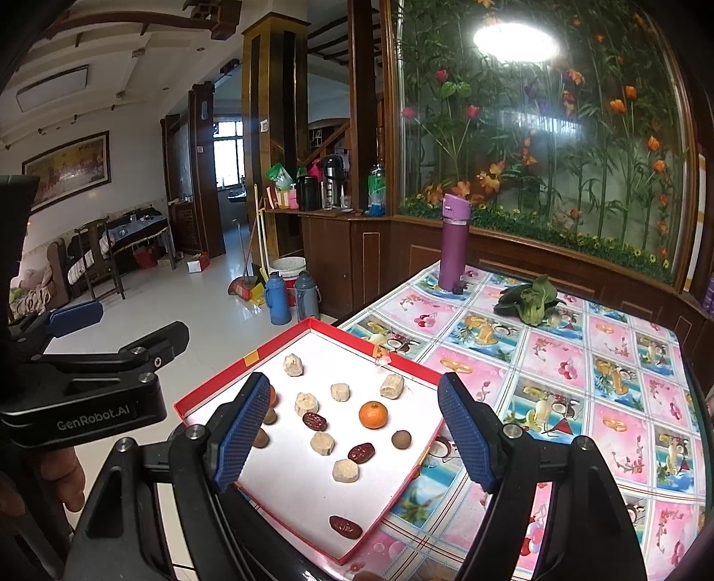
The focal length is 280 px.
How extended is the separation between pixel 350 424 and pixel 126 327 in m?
2.455

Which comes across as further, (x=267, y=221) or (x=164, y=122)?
(x=164, y=122)

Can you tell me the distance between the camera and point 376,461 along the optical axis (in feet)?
0.811

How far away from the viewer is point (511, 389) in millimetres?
330

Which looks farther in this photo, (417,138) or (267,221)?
(267,221)

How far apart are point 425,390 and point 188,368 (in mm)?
1551

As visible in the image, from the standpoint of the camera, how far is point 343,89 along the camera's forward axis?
3.885 m

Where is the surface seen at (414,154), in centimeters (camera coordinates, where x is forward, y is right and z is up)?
(135.5, 34.1, 82.0)

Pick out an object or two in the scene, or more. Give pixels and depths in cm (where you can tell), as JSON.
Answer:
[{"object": "table", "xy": [625, 402]}, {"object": "purple cylindrical bottle", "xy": [453, 242], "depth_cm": 56.3}, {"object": "leafy green vegetable", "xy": [529, 304], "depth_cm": 44.9}]

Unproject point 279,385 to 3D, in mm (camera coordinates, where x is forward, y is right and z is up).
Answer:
(338, -97, -109)

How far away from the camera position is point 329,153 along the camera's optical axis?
187.3cm

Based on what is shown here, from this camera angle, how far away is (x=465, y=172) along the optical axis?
1.223 meters

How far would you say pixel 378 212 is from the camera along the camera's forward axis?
152.4 centimetres

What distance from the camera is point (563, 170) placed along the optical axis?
0.915 meters

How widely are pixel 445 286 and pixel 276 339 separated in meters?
0.405

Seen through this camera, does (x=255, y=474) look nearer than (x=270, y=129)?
Yes

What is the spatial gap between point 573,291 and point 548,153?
674 millimetres

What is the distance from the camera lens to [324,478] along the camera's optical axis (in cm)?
22.8
